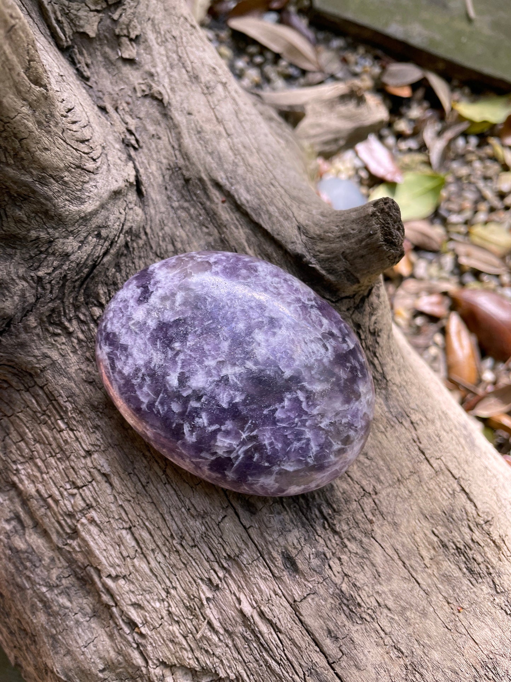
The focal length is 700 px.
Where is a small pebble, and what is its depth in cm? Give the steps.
Position in the image: (341, 193)
Edge pixels: (317, 183), (364, 202)
Size in the image = √((364 - 317)² + (202 - 183)²) = 51 px
Physical size ≈ 2.1 cm
Depth = focal length · physical size / size in the image = 700 · 2.1 / 51 = 28.8 cm
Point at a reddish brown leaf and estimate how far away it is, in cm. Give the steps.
Position in the image: (278, 40)
Edge pixels: (233, 17), (319, 64)
Size in the image = √((319 - 233)² + (64 - 17)²) = 98 px
Physical size ≈ 4.2 cm
Depth = focal length · physical size / size in the image = 700 · 4.2 / 98 = 30.0 cm
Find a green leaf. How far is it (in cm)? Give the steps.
Position in the image: (413, 194)
Edge pixels: (369, 197), (439, 192)
Size in the image = √((439 - 369)² + (197 - 192)²) = 70 px
Physical size ≈ 2.9 cm
Depth = focal length · physical size / size in the image = 700 · 2.9 / 70 = 29.0 cm
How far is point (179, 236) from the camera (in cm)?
21.6
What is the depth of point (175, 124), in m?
0.219
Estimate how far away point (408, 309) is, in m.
0.283
